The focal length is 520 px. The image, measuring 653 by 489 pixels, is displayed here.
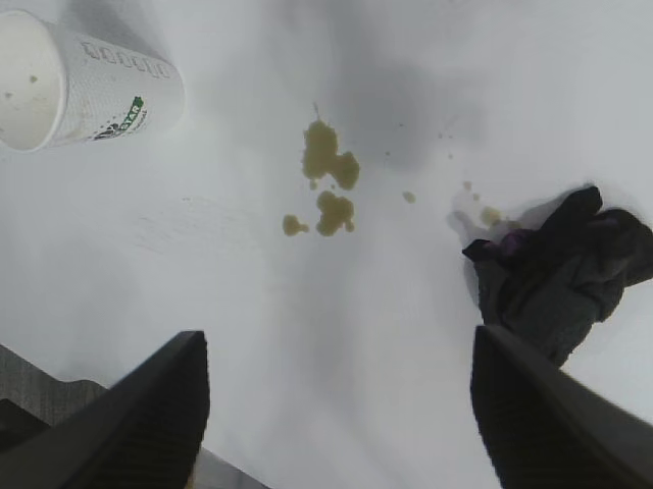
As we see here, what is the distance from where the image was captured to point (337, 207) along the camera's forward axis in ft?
1.173

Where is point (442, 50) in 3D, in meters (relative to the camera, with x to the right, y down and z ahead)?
(0.066, -0.109, 0.312)

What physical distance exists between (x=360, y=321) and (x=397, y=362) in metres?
0.037

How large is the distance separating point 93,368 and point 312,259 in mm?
257

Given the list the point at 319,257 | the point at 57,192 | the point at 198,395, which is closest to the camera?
the point at 198,395

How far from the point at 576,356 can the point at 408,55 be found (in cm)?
20.4

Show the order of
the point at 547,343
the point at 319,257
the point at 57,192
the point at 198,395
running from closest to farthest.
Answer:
the point at 198,395, the point at 547,343, the point at 319,257, the point at 57,192

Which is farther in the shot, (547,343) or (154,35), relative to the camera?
(154,35)

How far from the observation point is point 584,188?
287 mm

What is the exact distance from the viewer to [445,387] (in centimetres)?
34.4

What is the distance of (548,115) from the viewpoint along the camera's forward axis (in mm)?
291

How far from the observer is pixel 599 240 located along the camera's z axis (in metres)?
0.269

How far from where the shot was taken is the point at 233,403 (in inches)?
16.61

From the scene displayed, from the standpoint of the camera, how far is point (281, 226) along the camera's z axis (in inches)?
14.97

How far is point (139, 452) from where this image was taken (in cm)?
8.3

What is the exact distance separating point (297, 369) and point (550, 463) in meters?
0.320

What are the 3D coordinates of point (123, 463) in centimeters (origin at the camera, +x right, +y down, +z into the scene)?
(-3.0, 3.4, 7.7)

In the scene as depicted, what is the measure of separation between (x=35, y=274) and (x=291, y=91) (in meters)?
0.322

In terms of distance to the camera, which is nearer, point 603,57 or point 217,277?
point 603,57

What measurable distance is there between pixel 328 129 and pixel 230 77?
0.087 meters

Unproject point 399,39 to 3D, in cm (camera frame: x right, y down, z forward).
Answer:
(4.2, -11.9, 32.2)

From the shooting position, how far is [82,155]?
45.6cm

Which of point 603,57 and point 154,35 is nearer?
point 603,57
